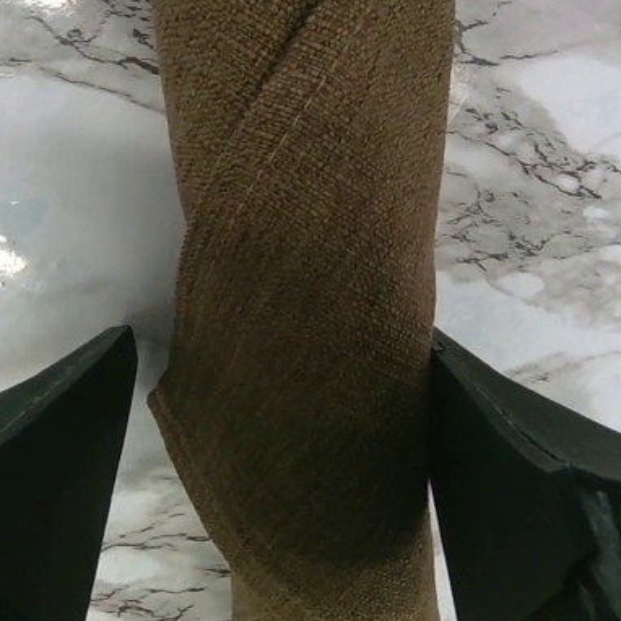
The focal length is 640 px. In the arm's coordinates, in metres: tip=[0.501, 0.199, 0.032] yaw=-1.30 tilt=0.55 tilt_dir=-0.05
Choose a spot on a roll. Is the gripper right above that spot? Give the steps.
Roll: at (278, 516)
Going straight down, the gripper lands at: (270, 341)
Offset right in the picture ≈ -0.004 m
Offset up in the picture ≈ -0.020 m
Picture right, in the arm's axes = (cos(yaw), sin(yaw)) = (cos(-1.30), sin(-1.30)) = (0.267, -0.964)
Picture up, in the arm's axes = (-sin(yaw), cos(yaw)) = (0.964, 0.267)
Move = offset right × picture right + offset up × picture up = -0.004 × (0.267, -0.964) + (-0.020) × (0.964, 0.267) = (-0.020, -0.001) m
Goal = tip + move = (0.501, 0.199) + (-0.020, -0.001) = (0.481, 0.198) m
Distance to move = √((-0.020)² + (-0.001)²) = 0.02002 m
Lined up (within 0.02 m)? 0.02002 ≥ 0.02, so no
